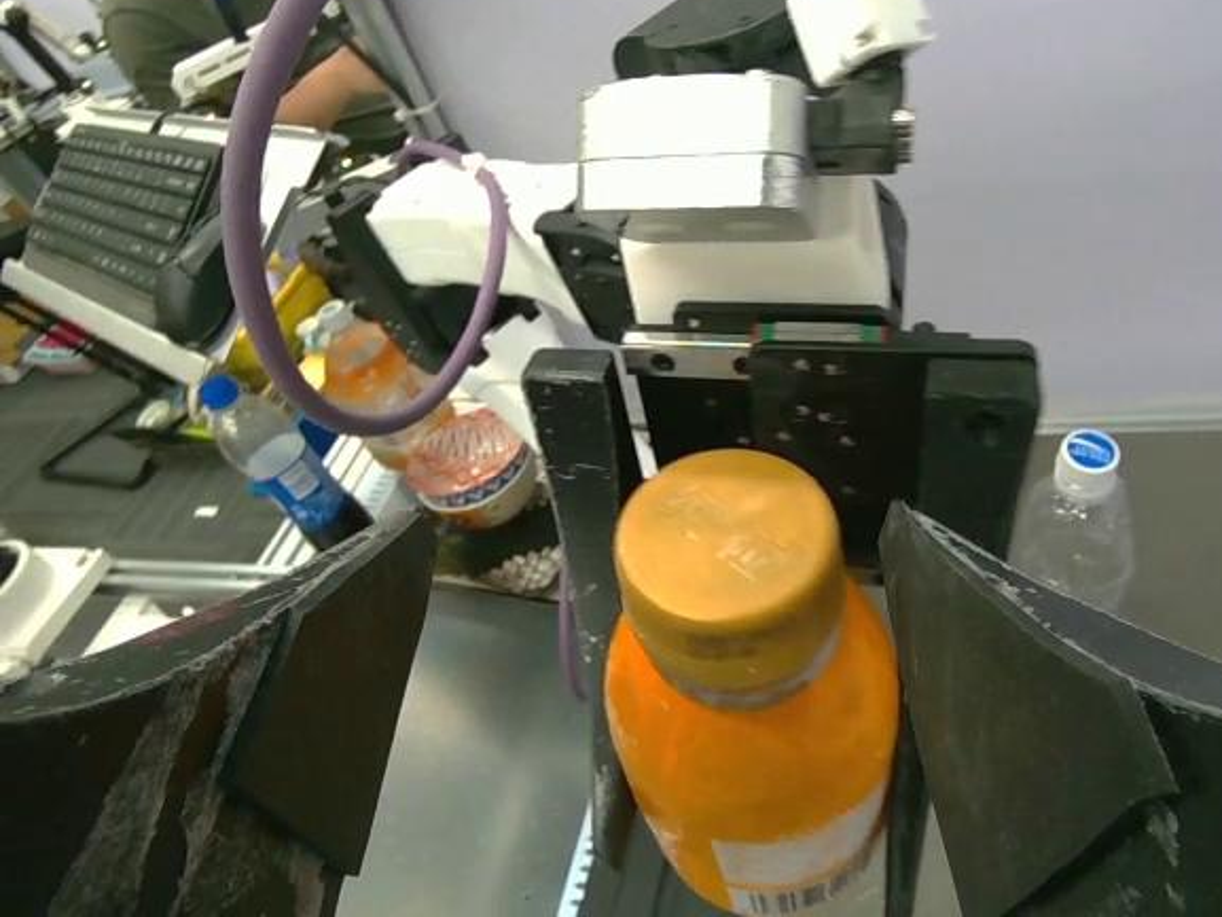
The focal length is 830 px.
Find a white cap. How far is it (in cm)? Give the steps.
Pixel: (1089, 452)
Endpoints: (1080, 499), (1094, 431)
Size in pixels = sqrt((1094 - 1080)^2 + (499 - 431)^2) = 69 px
Real size ≈ 3.8 cm
Distance from the camera = focal length * real size / size in pixels = 830 * 3.8 / 69 = 45.7 cm
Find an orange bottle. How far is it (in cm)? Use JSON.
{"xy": [750, 661], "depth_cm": 13.6}
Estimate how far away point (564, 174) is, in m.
0.368
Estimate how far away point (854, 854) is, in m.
0.175
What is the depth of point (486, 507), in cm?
75.1
